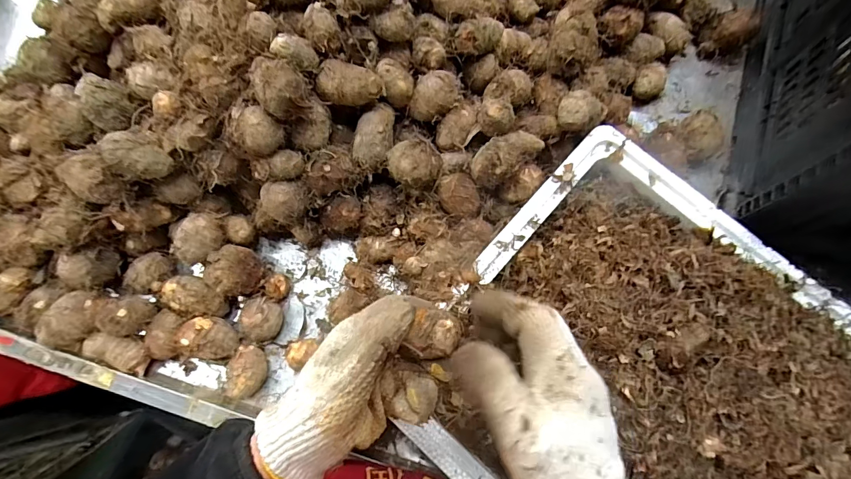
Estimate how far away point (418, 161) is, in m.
0.386
